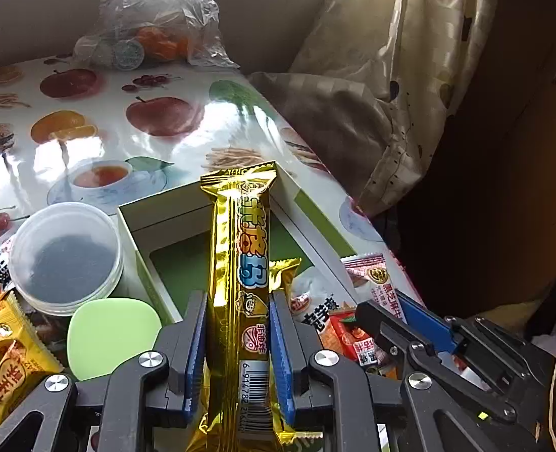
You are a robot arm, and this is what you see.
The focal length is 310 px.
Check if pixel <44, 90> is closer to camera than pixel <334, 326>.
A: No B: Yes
A: No
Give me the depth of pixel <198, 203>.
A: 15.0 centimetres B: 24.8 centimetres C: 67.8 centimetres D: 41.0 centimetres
B: 24.8 centimetres
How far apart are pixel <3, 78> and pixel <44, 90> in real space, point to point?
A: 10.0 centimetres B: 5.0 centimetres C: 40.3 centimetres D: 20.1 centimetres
A: 10.0 centimetres
